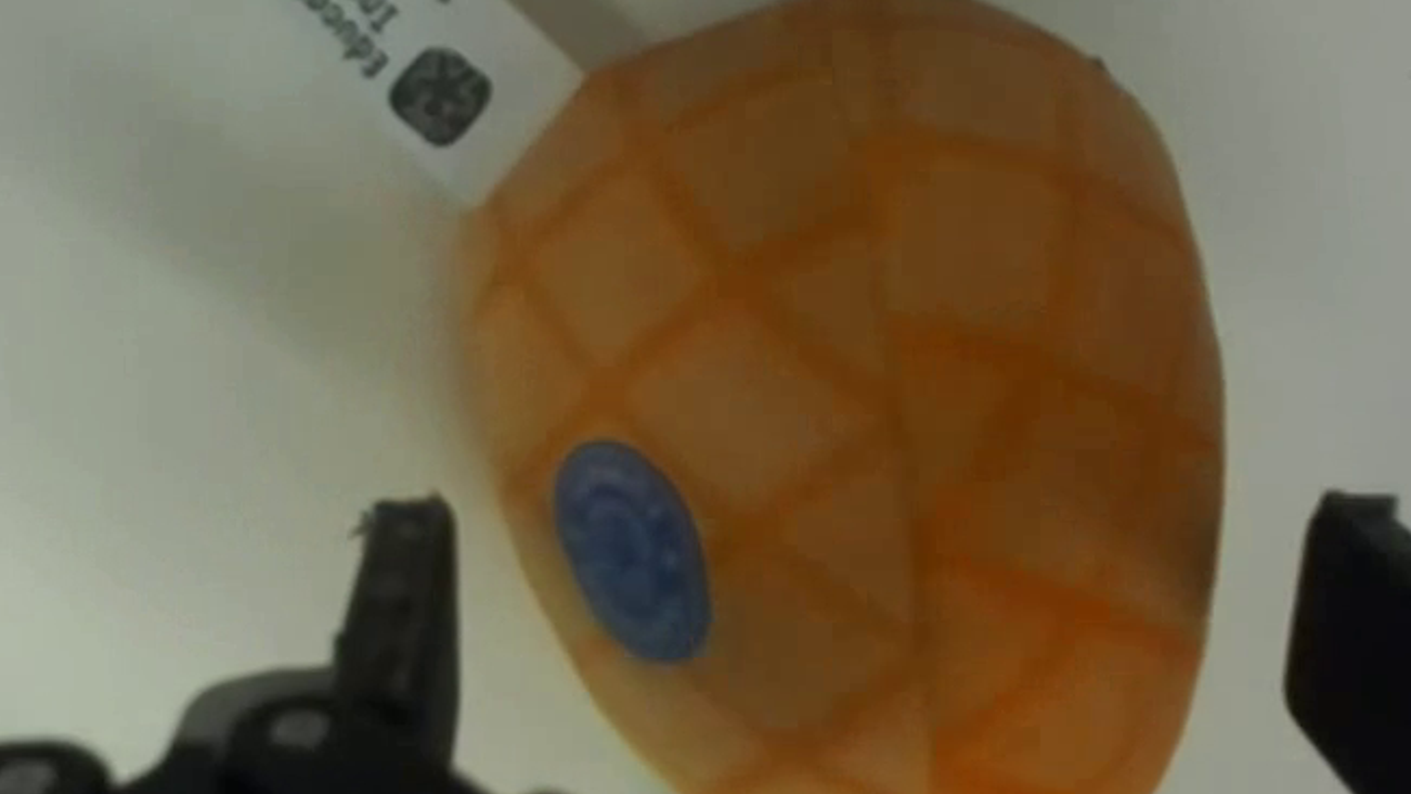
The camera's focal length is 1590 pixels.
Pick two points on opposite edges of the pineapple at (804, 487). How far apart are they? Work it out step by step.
Real size ≈ 7.4 cm
Edge pixels: (526, 581), (1219, 349)
Apparent size = √((1219 - 526)² + (581 - 349)²) = 731 px
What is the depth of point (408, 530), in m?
0.15
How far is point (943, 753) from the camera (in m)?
0.15
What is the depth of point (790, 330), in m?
0.14
